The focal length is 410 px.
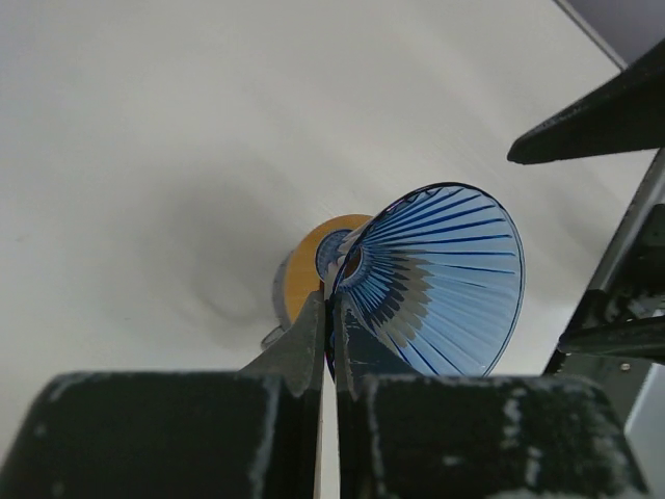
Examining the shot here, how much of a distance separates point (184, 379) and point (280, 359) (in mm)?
53

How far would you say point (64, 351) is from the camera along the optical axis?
352 mm

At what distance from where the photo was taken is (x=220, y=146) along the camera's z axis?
0.41 meters

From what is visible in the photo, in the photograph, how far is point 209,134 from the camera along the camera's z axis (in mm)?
408

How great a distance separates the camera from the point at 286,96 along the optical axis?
436 mm

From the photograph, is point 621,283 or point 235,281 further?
point 621,283

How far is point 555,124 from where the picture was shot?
5.93 inches

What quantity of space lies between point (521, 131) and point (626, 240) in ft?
0.67

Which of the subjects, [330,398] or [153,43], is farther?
[153,43]

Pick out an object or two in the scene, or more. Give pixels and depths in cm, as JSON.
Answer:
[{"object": "dripper", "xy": [436, 281], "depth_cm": 18.8}]

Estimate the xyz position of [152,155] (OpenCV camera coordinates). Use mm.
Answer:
(-178, -94, 391)

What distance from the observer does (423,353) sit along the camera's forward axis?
17.6 centimetres

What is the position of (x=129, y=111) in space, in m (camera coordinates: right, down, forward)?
(-0.200, -0.136, 0.389)

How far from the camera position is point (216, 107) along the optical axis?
0.41 metres

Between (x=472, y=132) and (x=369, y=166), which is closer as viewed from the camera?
(x=369, y=166)

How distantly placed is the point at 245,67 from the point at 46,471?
1.497 ft

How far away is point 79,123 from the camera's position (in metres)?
0.38

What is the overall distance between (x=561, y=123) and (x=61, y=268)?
1.293 feet
